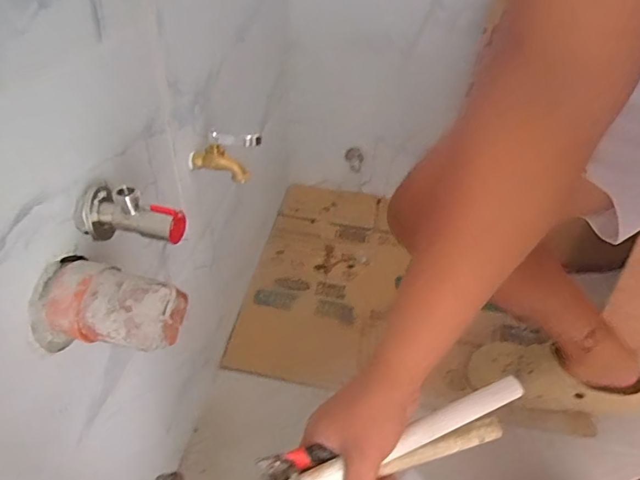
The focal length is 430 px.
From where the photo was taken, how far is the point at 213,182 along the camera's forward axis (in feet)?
2.04

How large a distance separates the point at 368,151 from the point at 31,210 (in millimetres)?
931

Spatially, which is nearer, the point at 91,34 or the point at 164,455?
the point at 91,34

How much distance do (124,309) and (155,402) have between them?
38.1 cm

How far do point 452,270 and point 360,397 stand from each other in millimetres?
128

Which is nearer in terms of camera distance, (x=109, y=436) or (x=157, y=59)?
(x=157, y=59)

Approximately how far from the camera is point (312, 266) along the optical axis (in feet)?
3.26

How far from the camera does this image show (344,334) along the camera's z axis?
0.85m

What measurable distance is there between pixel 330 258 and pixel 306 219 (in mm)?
150

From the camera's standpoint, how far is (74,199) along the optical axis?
336 mm

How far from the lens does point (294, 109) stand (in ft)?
3.46

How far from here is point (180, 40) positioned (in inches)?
18.66

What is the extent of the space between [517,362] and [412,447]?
0.49 m

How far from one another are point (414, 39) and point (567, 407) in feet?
2.49

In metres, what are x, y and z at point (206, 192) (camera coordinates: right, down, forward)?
(-0.159, -0.066, 0.599)

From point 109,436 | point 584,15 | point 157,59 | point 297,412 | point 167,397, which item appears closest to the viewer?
point 584,15

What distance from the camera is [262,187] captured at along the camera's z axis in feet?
3.73

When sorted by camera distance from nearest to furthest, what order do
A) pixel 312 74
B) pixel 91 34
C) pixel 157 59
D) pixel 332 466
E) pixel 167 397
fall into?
pixel 91 34 → pixel 332 466 → pixel 157 59 → pixel 167 397 → pixel 312 74

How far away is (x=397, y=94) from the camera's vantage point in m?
1.05

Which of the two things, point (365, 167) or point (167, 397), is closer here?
point (167, 397)

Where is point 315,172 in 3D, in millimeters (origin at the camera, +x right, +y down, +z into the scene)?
(-11, -184, 1178)

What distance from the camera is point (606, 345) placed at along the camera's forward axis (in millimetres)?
661

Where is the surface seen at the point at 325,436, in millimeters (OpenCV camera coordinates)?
(5, 168, 368)
